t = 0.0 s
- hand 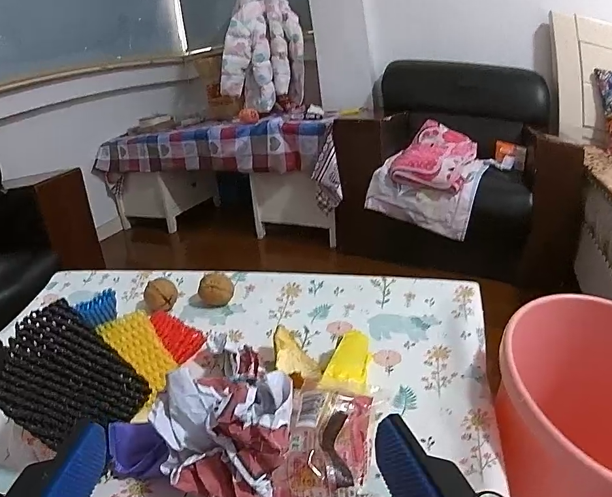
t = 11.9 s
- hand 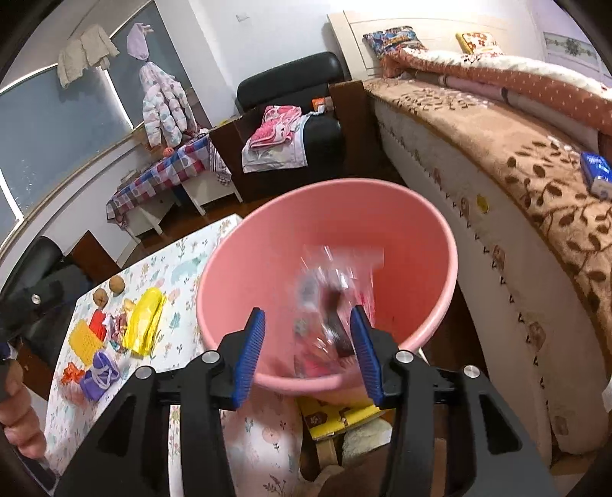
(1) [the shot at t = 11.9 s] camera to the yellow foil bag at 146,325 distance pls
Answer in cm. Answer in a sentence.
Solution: The estimated depth of the yellow foil bag at 146,325 from the camera is 22.3 cm.
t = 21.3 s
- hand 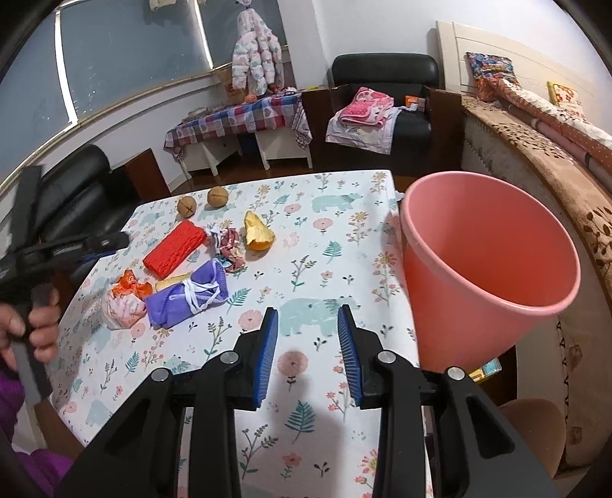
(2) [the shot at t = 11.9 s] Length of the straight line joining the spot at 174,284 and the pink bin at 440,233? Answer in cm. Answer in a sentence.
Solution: Measured in 3D, the distance from the spot at 174,284 to the pink bin at 440,233 is 31.9 cm.
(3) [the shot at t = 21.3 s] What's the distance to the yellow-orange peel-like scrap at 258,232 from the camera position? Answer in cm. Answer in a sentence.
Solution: As far as I can tell, the yellow-orange peel-like scrap at 258,232 is 27.7 cm from the camera.
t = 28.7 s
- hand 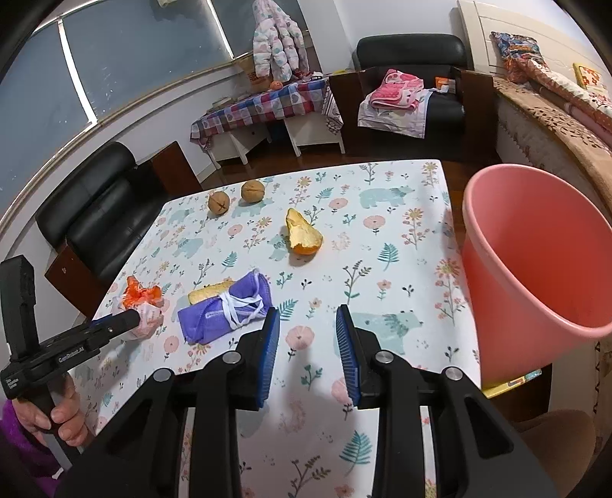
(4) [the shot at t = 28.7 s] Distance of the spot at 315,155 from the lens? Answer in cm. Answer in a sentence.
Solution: Measured from the camera, the spot at 315,155 is 157.2 cm away.
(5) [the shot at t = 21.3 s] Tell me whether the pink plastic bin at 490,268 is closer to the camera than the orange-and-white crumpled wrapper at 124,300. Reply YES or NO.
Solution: NO.
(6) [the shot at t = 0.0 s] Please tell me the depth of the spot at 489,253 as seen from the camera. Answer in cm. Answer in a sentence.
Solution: The photo places the spot at 489,253 at a depth of 132.5 cm.
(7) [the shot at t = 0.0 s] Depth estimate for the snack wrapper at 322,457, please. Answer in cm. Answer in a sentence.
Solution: The distance between the lens and the snack wrapper at 322,457 is 19.6 cm.
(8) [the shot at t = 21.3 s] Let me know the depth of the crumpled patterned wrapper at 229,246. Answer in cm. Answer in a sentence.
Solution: The distance from the camera to the crumpled patterned wrapper at 229,246 is 25.5 cm.
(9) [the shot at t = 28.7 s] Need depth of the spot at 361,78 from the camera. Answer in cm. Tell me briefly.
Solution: The depth of the spot at 361,78 is 99.5 cm.
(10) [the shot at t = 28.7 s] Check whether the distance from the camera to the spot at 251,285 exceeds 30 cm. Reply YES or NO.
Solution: NO.
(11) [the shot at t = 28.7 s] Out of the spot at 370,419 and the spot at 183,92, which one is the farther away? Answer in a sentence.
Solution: Between the spot at 370,419 and the spot at 183,92, the object deeper in the scene is the spot at 183,92.
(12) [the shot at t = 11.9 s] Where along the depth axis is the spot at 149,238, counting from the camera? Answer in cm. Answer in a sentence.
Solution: The distance between the lens and the spot at 149,238 is 180.7 cm.
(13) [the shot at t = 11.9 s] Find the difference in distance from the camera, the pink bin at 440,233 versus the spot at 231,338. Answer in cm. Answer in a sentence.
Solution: The range offset of the pink bin at 440,233 beyond the spot at 231,338 is 7.1 cm.
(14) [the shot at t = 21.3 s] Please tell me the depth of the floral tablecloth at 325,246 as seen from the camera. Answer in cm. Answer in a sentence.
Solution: The camera sees the floral tablecloth at 325,246 at a depth of 25.1 cm.
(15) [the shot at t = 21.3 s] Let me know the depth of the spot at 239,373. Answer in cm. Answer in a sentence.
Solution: The z-distance from the camera to the spot at 239,373 is 7.1 cm.
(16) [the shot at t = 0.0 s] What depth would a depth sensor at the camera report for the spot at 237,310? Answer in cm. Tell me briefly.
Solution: The scene depth at the spot at 237,310 is 39.2 cm.
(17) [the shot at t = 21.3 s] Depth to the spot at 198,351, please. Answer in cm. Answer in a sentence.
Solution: As far as I can tell, the spot at 198,351 is 18.0 cm from the camera.
